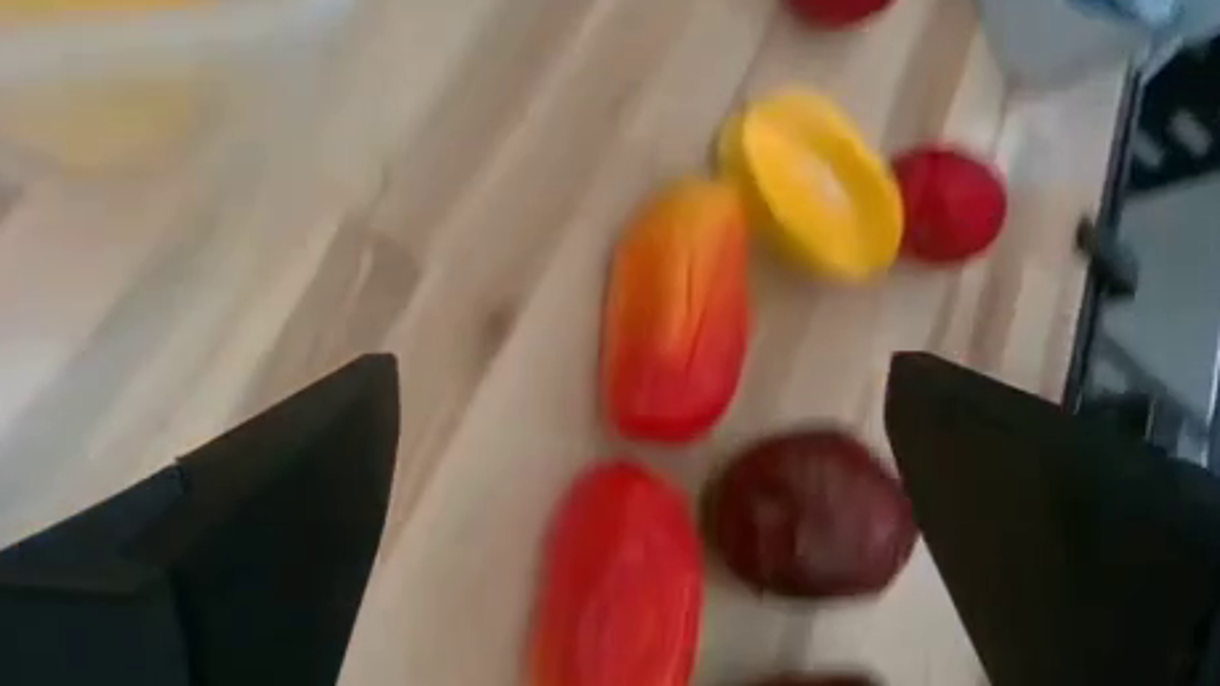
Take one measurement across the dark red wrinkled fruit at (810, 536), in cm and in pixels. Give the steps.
Physical size ~ 6.3 cm
Edges: (802, 432), (815, 597)
Size in the image = sqrt((815 - 802)**2 + (597 - 432)**2) = 166 px
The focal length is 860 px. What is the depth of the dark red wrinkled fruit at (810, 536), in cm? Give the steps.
Distance from the camera = focal length * physical size / size in the image = 860 * 6.3 / 166 = 32.6 cm
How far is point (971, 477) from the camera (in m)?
0.09
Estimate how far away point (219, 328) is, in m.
0.31
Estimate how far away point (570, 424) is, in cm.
36.4
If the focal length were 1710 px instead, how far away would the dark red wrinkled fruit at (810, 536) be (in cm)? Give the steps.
Distance from the camera = focal length * physical size / size in the image = 1710 * 6.3 / 166 = 64.9 cm
